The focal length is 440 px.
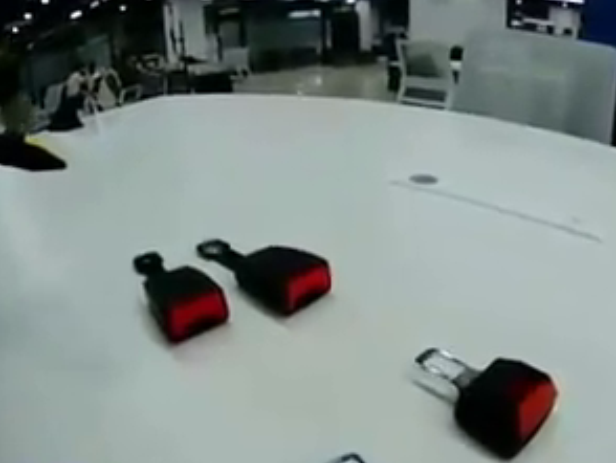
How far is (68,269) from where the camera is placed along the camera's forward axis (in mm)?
413

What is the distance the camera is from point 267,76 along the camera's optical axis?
20.023 feet

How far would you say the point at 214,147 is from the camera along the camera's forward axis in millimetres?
820

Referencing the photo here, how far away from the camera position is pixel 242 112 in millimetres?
1177

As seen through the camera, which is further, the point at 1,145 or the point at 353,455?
the point at 1,145

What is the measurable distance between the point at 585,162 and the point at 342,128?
1.620 feet

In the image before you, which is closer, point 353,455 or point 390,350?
point 353,455

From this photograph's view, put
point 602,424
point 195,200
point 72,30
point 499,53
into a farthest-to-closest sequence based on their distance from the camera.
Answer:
point 72,30, point 499,53, point 195,200, point 602,424

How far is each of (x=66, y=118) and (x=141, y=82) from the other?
15.384 ft

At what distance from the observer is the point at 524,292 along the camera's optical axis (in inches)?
13.14

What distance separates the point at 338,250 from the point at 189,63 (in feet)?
19.685

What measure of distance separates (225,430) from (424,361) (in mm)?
125

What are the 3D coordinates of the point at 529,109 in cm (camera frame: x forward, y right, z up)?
(103.2, 57.5, 33.5)

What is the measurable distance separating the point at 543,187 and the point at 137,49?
6.706m

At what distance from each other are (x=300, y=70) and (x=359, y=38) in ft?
3.380

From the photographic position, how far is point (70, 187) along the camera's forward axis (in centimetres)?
68.3

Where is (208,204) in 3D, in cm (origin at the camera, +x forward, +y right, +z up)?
(54.2, -12.4, 3.5)

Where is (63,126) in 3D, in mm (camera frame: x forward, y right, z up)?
(1339, -840, 386)

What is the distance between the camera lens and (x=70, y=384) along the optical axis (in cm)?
25.8

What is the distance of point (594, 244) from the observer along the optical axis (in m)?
0.409

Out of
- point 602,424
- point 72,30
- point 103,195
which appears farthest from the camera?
point 72,30

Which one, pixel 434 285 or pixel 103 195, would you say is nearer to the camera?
pixel 434 285

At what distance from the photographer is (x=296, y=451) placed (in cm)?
21.0
